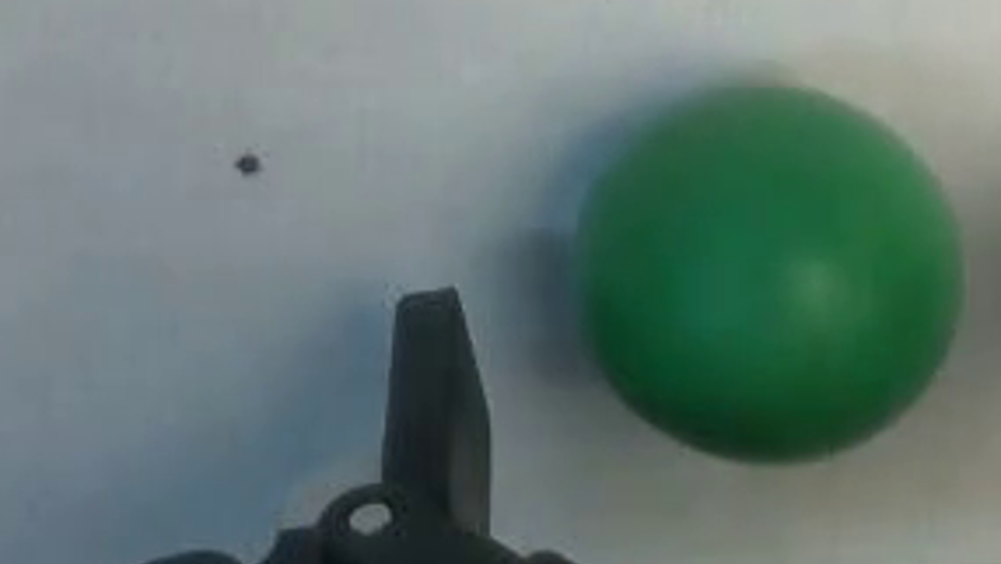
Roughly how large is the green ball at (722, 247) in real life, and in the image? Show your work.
Physical size ≈ 4.4 cm
Endpoints: (601, 176), (936, 372)
Apparent size = √((936 − 601)² + (372 − 176)²) = 388 px
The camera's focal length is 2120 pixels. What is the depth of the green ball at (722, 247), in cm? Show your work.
Depth = focal length × physical size ÷ apparent size = 2120 × 4.4 ÷ 388 = 24.0 cm
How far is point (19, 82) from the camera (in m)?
0.248
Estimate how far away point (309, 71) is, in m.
0.250
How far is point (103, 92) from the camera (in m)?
0.249
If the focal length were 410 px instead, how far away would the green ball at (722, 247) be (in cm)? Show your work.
Depth = focal length × physical size ÷ apparent size = 410 × 4.4 ÷ 388 = 4.6 cm
